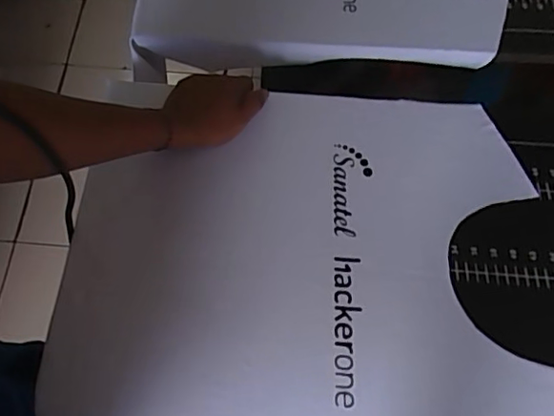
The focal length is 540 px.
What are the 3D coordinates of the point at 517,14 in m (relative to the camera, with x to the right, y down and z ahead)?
(0.321, -0.261, 0.739)

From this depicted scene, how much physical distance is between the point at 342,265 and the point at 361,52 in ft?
0.963

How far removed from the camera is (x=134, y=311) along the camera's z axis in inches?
21.50

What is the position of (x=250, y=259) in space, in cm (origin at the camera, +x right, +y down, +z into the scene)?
(-2.9, 5.2, 57.8)

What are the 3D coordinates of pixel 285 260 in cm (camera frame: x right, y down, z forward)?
(0.7, 5.3, 57.8)

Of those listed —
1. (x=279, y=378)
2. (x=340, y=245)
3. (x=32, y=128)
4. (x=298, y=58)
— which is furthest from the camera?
(x=298, y=58)

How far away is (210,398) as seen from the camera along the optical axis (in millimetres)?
521

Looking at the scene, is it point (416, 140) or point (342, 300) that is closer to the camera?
point (342, 300)

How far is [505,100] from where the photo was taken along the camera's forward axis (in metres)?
0.745

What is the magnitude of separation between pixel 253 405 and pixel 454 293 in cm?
22.6

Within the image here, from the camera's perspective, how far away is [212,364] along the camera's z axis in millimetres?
536

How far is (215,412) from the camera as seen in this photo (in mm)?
515

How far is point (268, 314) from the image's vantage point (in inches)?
21.86

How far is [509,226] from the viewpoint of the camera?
1.998ft

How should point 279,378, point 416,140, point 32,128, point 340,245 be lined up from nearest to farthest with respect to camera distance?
point 32,128 < point 279,378 < point 340,245 < point 416,140

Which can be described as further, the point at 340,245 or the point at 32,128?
the point at 340,245

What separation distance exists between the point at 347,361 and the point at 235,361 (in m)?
0.106

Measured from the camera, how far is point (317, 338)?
54.5 centimetres

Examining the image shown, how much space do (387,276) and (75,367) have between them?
0.318m

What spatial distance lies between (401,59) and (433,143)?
0.468ft

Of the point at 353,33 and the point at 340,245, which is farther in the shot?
the point at 353,33

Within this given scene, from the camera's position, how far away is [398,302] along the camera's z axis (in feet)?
1.841

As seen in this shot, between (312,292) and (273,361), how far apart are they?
77mm
